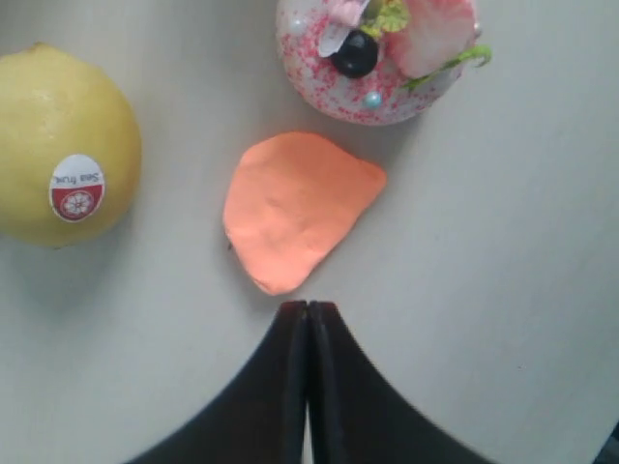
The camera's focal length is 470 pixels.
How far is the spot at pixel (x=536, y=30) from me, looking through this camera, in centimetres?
19.4
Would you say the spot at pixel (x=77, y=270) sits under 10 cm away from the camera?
no
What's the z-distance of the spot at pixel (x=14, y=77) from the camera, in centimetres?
14.7
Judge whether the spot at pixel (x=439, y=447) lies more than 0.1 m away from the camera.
no
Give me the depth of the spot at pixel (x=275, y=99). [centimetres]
19.8
